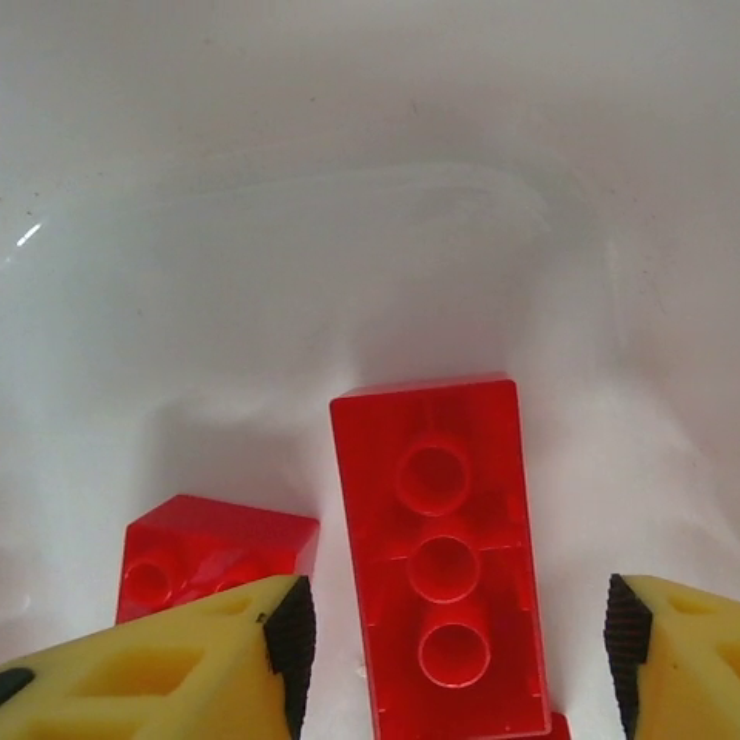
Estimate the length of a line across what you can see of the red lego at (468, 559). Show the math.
Physical size ≈ 3.1 cm
Edges: (355, 571), (530, 553)
Size in the image = √((530 − 355)² + (571 − 553)²) = 176 px
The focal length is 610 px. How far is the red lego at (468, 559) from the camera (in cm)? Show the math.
Distance = focal length × physical size ÷ size in the image = 610 × 3.1 ÷ 176 = 10.7 cm
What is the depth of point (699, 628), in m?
0.07
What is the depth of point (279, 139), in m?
0.12
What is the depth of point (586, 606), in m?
0.13
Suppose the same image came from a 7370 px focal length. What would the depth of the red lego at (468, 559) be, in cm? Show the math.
Distance = focal length × physical size ÷ size in the image = 7370 × 3.1 ÷ 176 = 129.8 cm
